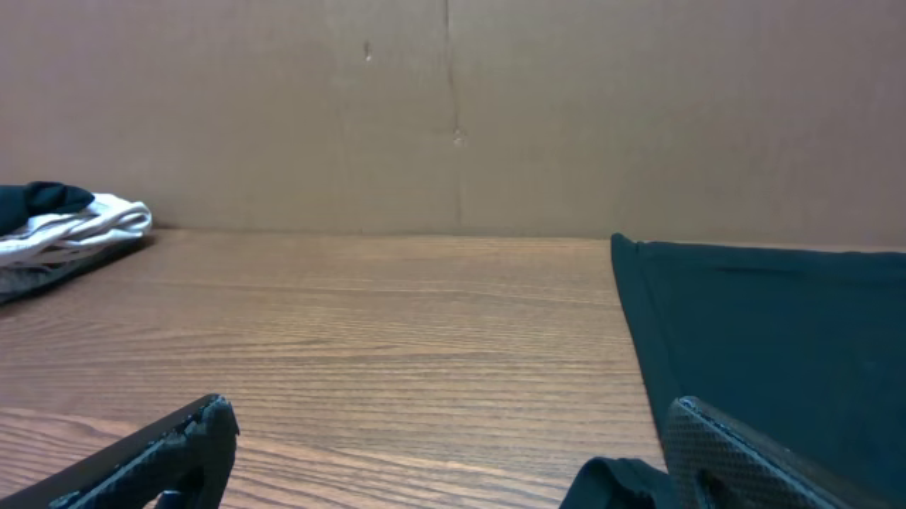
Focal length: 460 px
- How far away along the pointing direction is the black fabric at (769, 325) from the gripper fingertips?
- 10.9in
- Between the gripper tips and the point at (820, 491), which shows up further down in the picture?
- the point at (820, 491)
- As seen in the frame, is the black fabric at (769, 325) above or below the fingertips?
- above
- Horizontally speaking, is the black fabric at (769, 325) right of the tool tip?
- yes
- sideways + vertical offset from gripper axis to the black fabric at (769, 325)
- right by 11.3in, then down by 6.3in
